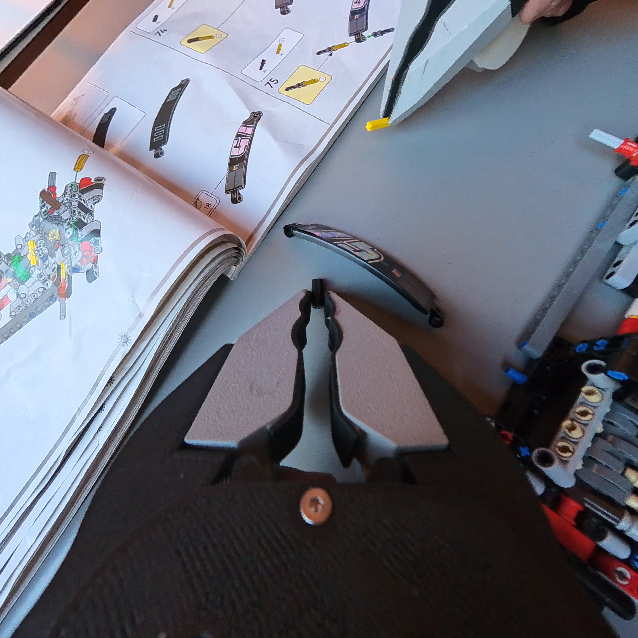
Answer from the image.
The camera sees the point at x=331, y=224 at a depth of 165 millimetres.
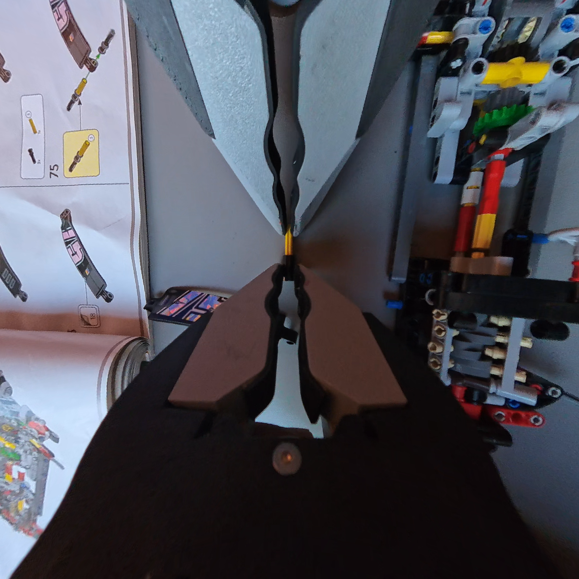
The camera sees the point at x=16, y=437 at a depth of 153 millimetres.
